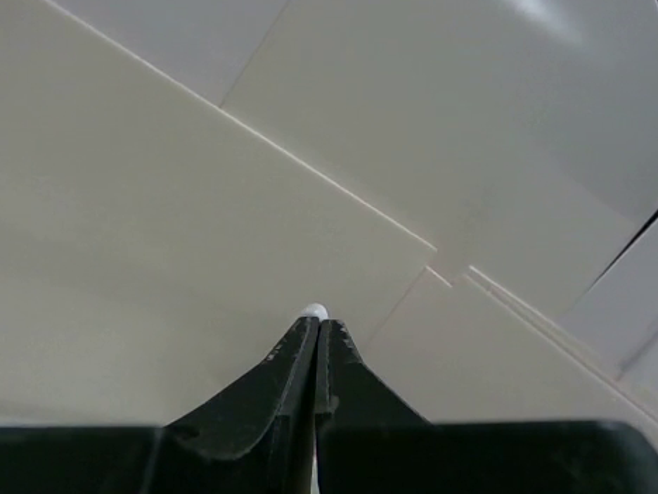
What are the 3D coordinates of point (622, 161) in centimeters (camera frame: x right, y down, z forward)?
(68.6, -20.0, 127.5)

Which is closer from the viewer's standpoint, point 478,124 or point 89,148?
point 89,148

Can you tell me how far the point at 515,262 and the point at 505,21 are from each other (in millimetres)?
564

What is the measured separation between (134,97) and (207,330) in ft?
1.29

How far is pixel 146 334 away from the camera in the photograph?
841mm

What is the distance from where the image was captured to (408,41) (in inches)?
32.48

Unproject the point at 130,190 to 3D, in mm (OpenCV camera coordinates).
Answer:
(-257, -72, 712)

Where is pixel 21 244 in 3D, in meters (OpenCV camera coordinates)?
(-0.379, -0.003, 0.677)

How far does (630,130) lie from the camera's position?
122.8cm

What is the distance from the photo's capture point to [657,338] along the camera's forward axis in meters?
1.92

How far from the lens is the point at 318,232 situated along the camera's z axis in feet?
2.98

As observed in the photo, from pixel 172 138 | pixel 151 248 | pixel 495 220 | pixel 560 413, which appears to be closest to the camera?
pixel 172 138

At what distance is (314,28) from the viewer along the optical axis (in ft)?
2.44

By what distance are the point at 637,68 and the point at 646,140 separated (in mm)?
228

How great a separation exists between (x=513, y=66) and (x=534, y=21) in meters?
0.08

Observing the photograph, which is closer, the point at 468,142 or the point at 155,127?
the point at 155,127

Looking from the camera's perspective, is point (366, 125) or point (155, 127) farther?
point (366, 125)

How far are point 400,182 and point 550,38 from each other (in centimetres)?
36.2

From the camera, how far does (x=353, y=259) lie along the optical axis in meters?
0.98

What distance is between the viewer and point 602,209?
134.0cm

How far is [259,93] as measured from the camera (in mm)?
751

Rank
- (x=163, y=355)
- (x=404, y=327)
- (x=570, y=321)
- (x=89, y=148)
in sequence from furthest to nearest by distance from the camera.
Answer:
(x=570, y=321) → (x=404, y=327) → (x=163, y=355) → (x=89, y=148)

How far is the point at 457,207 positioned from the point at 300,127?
1.320ft
